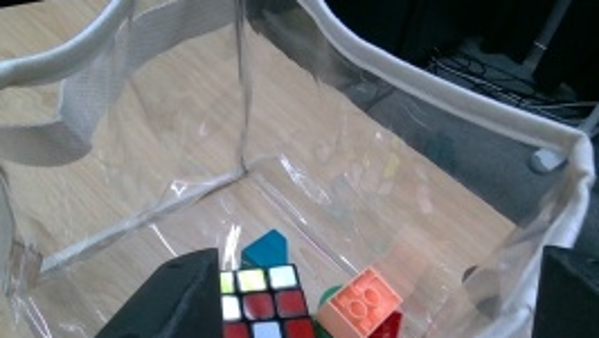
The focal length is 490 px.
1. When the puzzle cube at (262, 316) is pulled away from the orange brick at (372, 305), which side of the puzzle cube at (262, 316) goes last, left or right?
right
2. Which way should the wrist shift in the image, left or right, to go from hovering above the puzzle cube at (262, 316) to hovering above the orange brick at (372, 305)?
right
